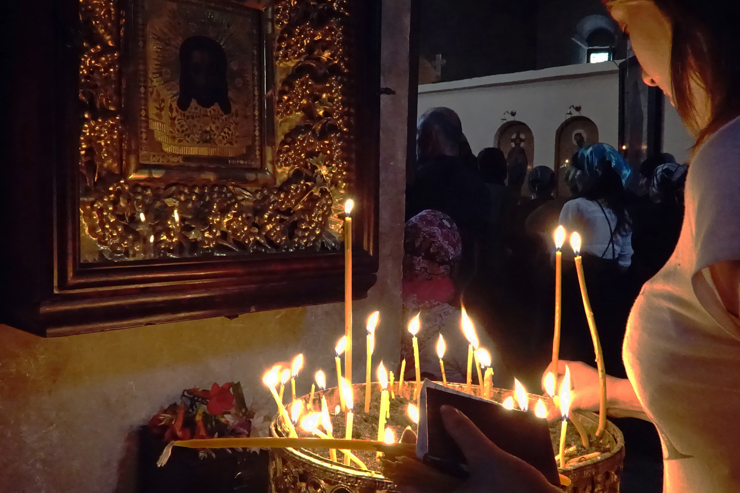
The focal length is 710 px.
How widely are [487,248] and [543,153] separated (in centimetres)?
855

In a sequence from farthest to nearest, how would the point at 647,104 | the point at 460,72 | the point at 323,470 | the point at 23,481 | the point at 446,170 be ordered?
1. the point at 460,72
2. the point at 647,104
3. the point at 446,170
4. the point at 23,481
5. the point at 323,470

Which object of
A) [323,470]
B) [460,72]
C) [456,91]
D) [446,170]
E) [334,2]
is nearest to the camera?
[323,470]

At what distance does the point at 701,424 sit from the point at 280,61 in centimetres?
126

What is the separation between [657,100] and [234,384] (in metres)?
10.2

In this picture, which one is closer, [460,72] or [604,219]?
[604,219]

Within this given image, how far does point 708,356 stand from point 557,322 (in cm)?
40

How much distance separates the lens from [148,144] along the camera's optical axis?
1.48 meters

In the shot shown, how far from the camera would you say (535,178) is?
18.4ft

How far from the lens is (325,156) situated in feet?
6.05

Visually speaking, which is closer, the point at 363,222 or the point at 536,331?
the point at 363,222

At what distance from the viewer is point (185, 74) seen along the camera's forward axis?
5.07 feet

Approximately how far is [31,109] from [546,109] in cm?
1153

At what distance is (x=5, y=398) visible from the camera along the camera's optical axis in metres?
1.46

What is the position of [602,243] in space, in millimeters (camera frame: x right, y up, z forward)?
(1260, 16, 3862)

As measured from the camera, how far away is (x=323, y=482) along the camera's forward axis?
3.09 feet

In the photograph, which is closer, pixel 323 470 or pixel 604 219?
pixel 323 470

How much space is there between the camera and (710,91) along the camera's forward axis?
87cm

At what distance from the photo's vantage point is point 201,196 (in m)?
1.59

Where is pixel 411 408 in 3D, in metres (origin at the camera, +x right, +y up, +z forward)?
(0.07, -0.28, 1.23)

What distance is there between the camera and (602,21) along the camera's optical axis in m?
16.8

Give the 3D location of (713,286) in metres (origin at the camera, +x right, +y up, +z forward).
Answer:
(0.36, -0.04, 0.75)

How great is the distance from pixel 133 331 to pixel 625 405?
110 cm
